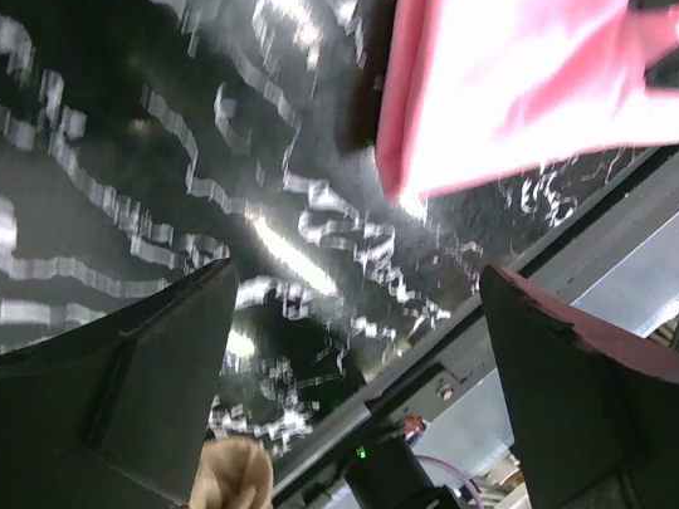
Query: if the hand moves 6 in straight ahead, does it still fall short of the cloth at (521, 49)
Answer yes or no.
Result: No
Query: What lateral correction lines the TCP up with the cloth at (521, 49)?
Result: To be in line with the cloth at (521, 49), the fingertips should slide 68 mm to the right.
